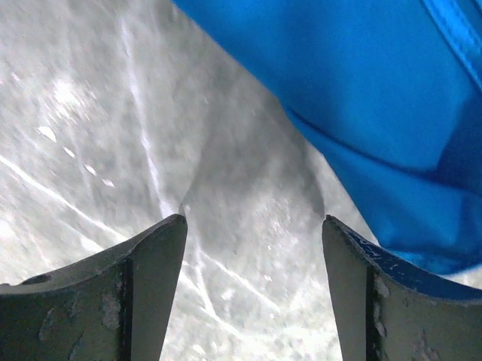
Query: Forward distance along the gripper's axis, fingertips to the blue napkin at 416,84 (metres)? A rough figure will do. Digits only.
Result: 0.03
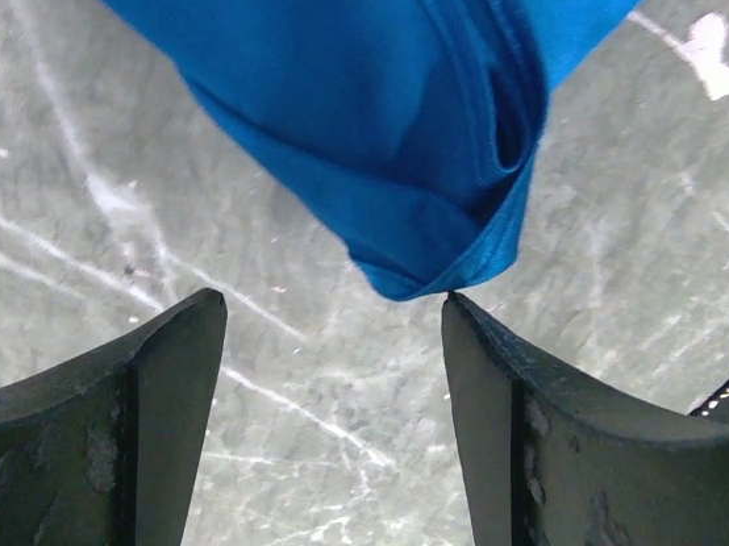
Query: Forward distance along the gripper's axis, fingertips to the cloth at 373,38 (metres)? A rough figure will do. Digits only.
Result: 0.05
